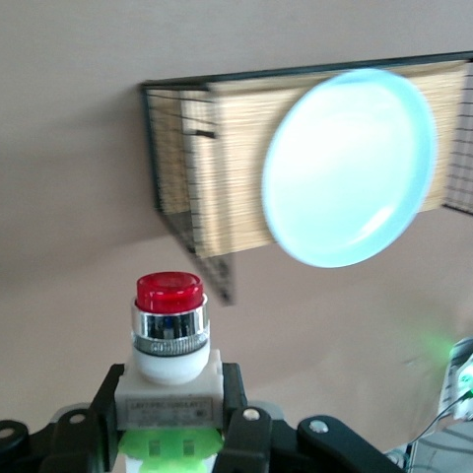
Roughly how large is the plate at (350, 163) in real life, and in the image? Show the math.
Real span ≈ 18.5 cm
Opposite edges: (316, 265), (381, 70)
Apparent span = √((381 - 316)² + (265 - 70)²) = 206 px
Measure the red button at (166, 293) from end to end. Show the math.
Real span ≈ 2.2 cm
Opposite edges: (137, 293), (202, 293)
Apparent span = 202 - 137 = 65 px
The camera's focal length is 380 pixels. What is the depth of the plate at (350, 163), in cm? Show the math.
Distance = focal length · real span / apparent span = 380 · 18.5 / 206 = 34.1 cm
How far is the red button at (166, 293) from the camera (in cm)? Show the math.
Distance = focal length · real span / apparent span = 380 · 2.2 / 65 = 12.9 cm
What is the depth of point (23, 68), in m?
0.40
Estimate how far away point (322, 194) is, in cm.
36.7
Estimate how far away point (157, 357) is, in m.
0.13
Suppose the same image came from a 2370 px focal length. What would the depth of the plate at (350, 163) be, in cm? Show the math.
Distance = focal length · real span / apparent span = 2370 · 18.5 / 206 = 212.8 cm
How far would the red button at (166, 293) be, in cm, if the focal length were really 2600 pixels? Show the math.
Distance = focal length · real span / apparent span = 2600 · 2.2 / 65 = 88.0 cm
